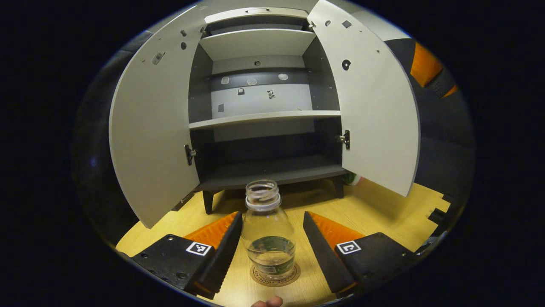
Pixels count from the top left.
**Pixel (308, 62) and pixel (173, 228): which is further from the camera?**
Pixel (308, 62)

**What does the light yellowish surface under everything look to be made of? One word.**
Wood

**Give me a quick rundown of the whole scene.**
A small white and grey cabinet stands with both doors wide open, and its shelves look mostly empty. In front of it, a clear uncapped bottle sits between two black and orange gripper fingers. A fingertip shows at the bottom edge of the fisheye view.

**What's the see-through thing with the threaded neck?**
It's an open clear bottle with a little liquid in it.

